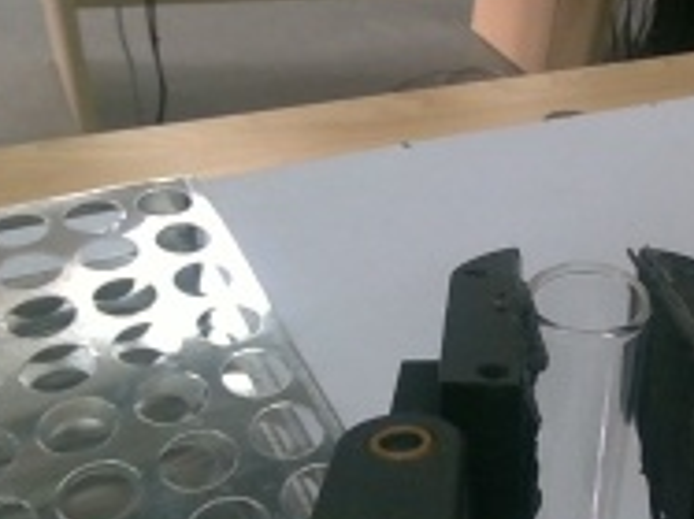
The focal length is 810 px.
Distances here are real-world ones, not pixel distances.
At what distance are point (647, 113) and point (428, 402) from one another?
1.705 feet

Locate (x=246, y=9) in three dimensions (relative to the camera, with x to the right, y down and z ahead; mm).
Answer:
(-274, -722, 2471)

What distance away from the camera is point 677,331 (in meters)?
0.084

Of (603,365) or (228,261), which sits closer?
(603,365)

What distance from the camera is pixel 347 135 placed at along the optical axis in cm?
54.0

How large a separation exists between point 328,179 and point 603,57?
1.616 metres

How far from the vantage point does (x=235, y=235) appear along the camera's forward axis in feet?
1.358

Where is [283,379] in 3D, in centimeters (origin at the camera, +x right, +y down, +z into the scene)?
(-1.7, 3.4, 23.4)

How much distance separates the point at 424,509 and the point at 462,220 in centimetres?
37.6

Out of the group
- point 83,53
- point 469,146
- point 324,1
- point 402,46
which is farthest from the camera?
point 324,1

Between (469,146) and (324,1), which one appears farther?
(324,1)

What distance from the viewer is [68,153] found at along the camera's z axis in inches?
20.10

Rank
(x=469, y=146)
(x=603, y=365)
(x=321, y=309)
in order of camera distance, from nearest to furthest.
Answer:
(x=603, y=365) < (x=321, y=309) < (x=469, y=146)

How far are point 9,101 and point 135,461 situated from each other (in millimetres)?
1934

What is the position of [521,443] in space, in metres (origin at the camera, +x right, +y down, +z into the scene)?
(0.018, 0.019, 0.081)

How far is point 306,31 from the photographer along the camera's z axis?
2.363 meters

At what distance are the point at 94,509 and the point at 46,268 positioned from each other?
9.8cm

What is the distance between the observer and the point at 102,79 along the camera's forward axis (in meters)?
1.717

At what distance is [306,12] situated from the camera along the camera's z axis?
248.6cm

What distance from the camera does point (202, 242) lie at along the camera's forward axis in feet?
0.940

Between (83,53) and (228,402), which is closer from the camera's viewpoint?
(228,402)

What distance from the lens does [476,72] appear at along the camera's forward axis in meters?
2.218

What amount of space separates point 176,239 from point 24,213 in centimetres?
5.2
